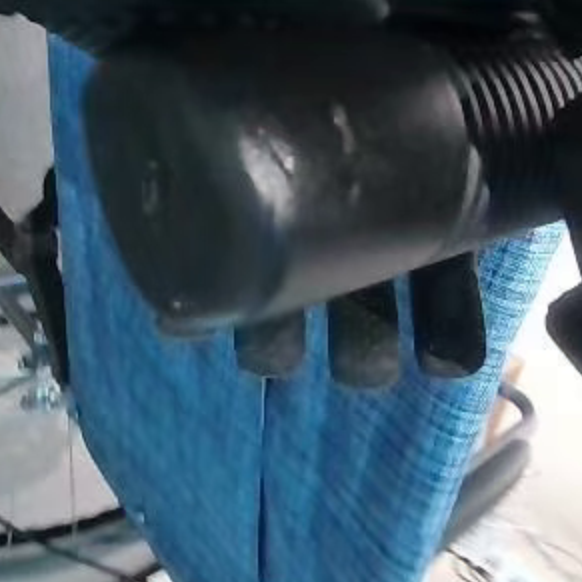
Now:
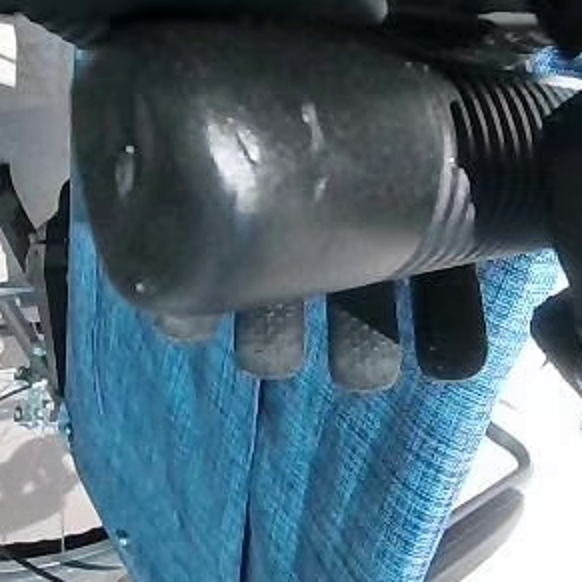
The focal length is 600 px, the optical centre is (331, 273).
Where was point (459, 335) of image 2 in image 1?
moved
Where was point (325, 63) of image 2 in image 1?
on the gripper
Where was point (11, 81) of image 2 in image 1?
out of view
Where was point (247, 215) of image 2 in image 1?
moved
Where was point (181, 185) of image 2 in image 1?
on the gripper
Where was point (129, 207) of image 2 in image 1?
on the gripper
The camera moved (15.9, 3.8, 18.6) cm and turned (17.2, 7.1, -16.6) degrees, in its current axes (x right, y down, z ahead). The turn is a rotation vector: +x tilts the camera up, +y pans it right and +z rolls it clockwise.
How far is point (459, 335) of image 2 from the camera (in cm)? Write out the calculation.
Same point in image 1: it moved, so can't triangulate
Estimated depth: about 13.6 cm
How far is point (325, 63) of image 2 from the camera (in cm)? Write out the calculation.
Same point in image 1: it moves with the camera, so can't triangulate
Estimated depth: about 6.4 cm
